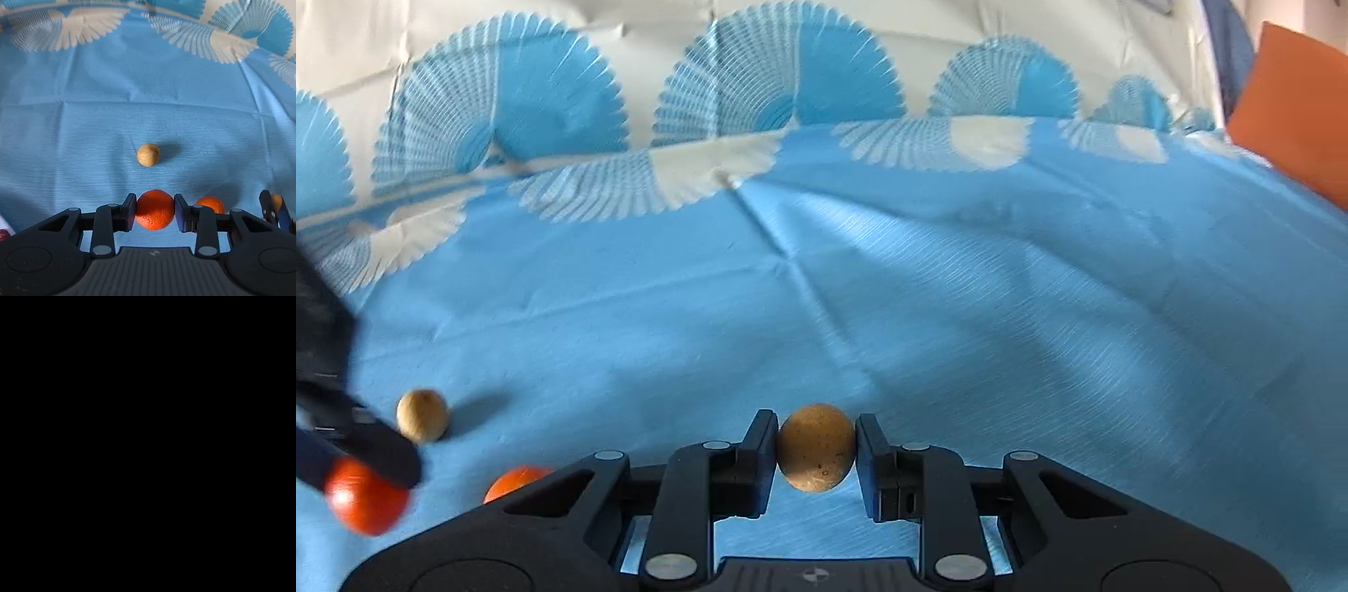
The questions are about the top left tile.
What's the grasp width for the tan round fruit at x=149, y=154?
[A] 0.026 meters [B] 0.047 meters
[A] 0.026 meters
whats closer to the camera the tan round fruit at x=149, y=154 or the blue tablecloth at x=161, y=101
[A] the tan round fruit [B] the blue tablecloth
[A] the tan round fruit
